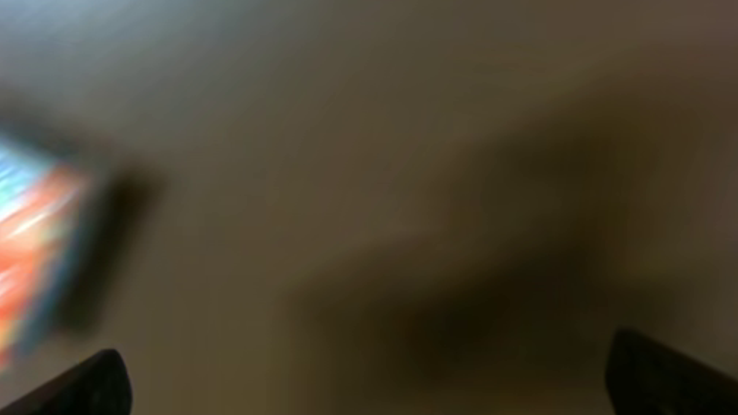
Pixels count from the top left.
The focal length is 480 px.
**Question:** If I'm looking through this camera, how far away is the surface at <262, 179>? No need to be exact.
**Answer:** Depth: 6 in.

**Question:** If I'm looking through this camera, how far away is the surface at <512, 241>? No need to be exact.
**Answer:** Depth: 7 in.

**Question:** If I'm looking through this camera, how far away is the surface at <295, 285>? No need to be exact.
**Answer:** Depth: 7 in.

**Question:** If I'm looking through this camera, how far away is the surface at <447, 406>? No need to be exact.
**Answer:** Depth: 8 in.

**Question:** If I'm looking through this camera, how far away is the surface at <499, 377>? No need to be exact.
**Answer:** Depth: 8 in.

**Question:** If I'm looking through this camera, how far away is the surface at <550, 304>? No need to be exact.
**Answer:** Depth: 8 in.

